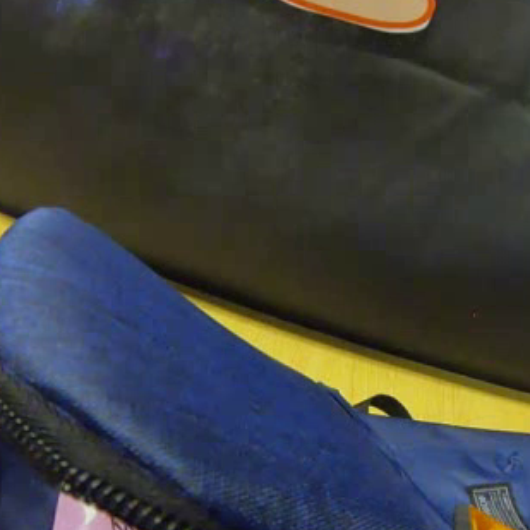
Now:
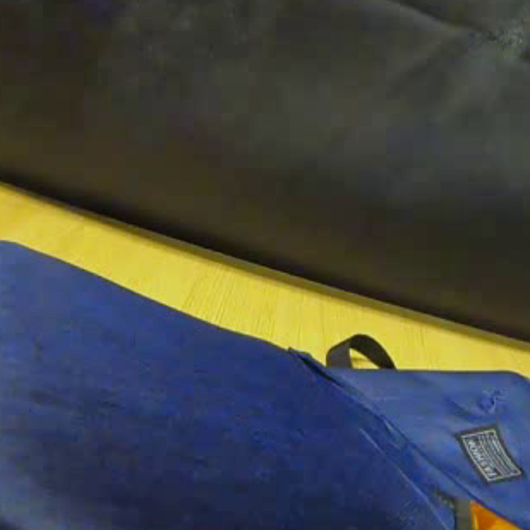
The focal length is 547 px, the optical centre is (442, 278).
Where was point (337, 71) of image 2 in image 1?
[360, 134]
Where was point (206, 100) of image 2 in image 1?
[236, 164]
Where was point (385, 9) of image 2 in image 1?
[403, 70]
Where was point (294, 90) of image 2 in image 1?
[319, 154]
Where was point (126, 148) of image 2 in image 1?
[162, 208]
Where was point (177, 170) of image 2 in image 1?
[211, 231]
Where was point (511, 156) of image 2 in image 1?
out of view
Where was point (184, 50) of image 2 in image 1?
[212, 115]
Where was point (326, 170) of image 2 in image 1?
[354, 232]
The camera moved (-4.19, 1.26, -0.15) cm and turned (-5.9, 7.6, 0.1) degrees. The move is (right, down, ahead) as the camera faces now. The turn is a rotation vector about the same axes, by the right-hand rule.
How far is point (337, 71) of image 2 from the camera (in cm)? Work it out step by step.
In image 1: (360, 134)
Lens distortion: too large to triangulate
Estimated depth ≈ 43.5 cm
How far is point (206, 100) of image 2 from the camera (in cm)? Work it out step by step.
In image 1: (236, 164)
Lens distortion: too large to triangulate
Estimated depth ≈ 42.5 cm
